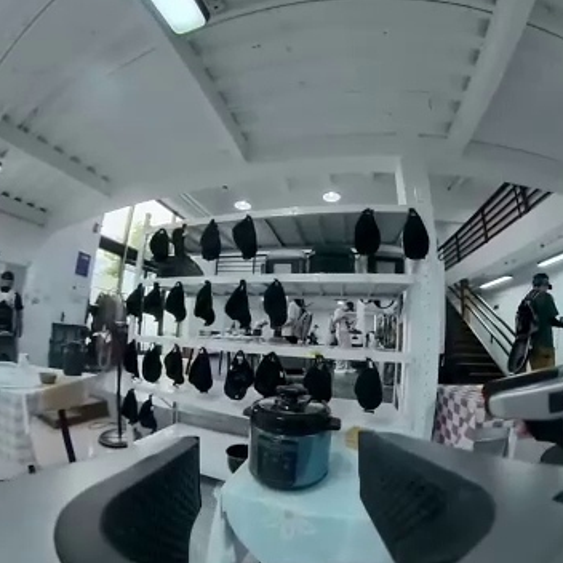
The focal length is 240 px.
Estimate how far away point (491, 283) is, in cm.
450.4
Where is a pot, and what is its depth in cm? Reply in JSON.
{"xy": [288, 439], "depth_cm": 59.9}
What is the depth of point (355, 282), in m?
1.291
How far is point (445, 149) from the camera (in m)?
1.650
